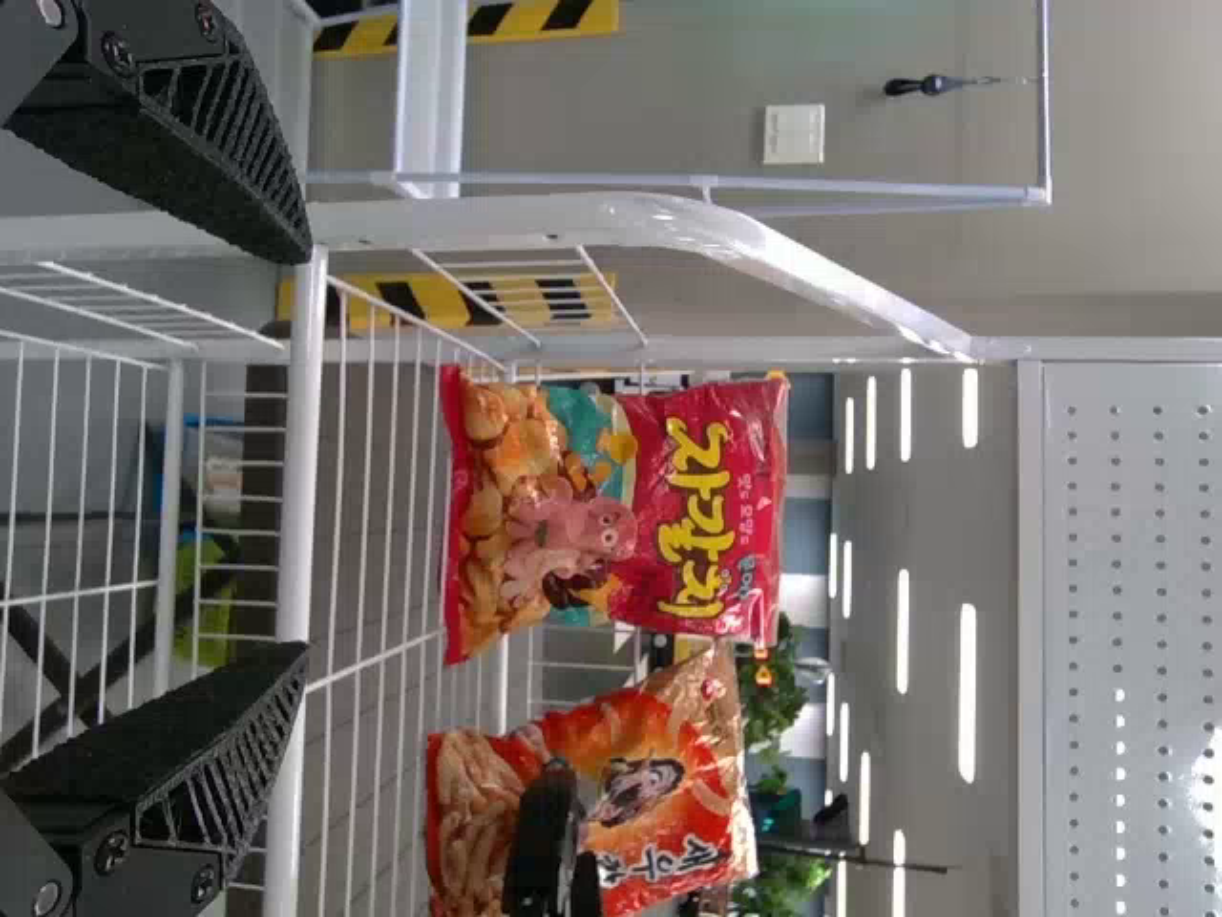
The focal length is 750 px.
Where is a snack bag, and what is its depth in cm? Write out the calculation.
Pixel: (625, 507)
Endpoints: (451, 515), (779, 515)
Span in the image = 779 - 451 = 328 px
True span ~ 20.8 cm
Distance = focal length * true span / span in the image = 750 * 20.8 / 328 = 47.6 cm
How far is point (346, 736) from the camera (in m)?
0.66
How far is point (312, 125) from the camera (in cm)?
175.5
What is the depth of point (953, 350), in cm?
46.9
